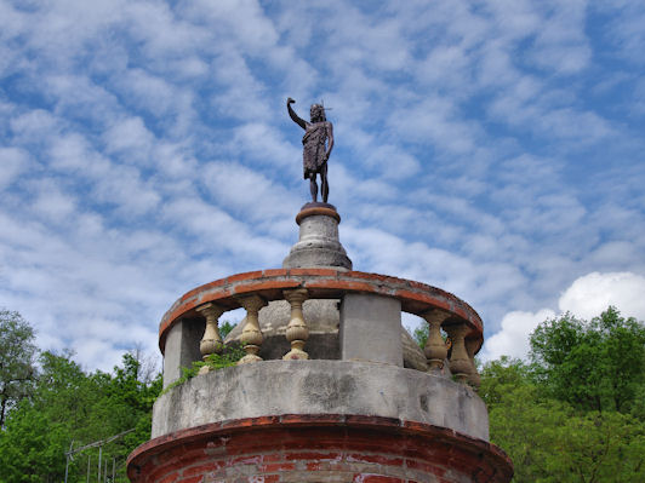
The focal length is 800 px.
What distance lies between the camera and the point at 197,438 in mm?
7244

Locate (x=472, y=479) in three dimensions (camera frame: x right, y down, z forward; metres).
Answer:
(1.45, 2.31, 7.72)

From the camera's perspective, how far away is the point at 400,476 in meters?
7.07

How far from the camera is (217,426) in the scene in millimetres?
7074

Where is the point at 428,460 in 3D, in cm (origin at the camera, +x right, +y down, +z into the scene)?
(96, 199, 726)

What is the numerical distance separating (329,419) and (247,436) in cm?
77

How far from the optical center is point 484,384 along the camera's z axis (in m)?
32.0

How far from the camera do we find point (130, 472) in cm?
814

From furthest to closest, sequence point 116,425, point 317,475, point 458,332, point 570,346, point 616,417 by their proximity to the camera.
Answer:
point 570,346, point 116,425, point 616,417, point 458,332, point 317,475

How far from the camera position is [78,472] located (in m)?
23.0

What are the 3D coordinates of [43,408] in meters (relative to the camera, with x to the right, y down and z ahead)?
(-10.65, 6.38, 30.31)

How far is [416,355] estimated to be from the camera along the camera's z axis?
28.8ft

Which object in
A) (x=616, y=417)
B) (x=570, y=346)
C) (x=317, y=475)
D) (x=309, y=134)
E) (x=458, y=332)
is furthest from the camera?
(x=570, y=346)

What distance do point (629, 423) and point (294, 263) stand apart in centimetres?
2299

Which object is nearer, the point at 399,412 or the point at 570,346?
the point at 399,412

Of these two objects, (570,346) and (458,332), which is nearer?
(458,332)

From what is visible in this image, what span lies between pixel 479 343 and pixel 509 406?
19012 millimetres

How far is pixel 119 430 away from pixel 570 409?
1607 centimetres

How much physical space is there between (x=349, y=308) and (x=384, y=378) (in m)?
0.78

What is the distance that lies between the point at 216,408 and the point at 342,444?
1.24m

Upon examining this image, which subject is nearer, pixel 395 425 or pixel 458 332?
pixel 395 425

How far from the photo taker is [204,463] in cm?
729

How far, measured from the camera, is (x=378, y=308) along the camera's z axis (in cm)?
774
